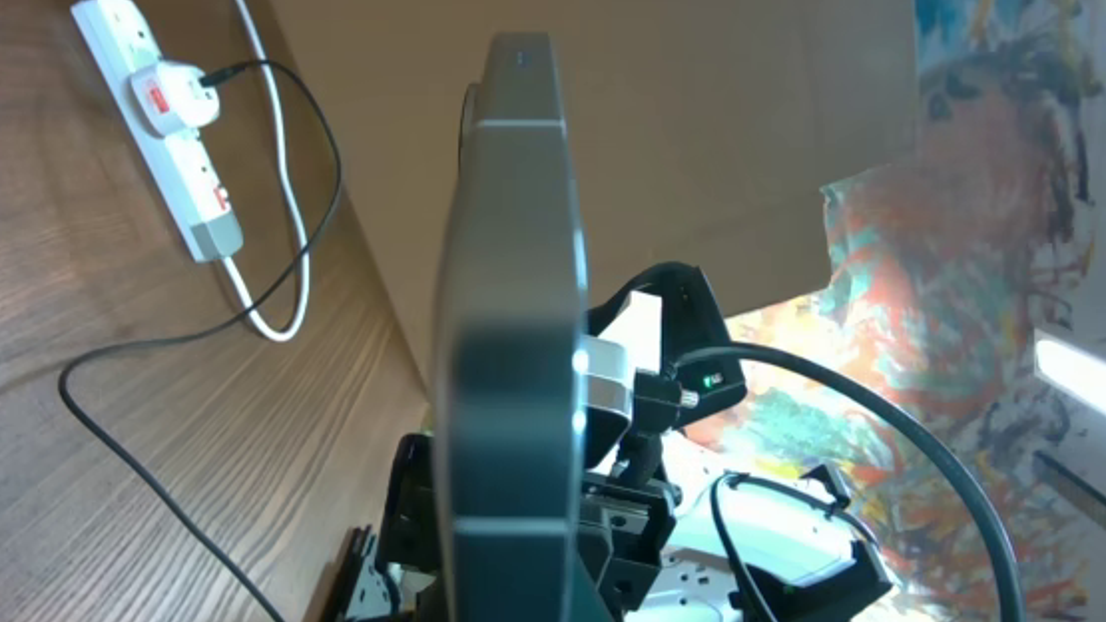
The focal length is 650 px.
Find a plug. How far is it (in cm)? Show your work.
Location: (178, 100)
Opposite edges: (143, 112), (200, 84)
Apparent size = sqrt((200 - 143)**2 + (112 - 84)**2) = 64 px
True size ~ 4.6 cm
Distance from the camera = focal length * true size / apparent size = 650 * 4.6 / 64 = 46.7 cm
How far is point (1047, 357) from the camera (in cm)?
238.0
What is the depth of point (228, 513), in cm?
49.3
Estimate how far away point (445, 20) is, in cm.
83.0
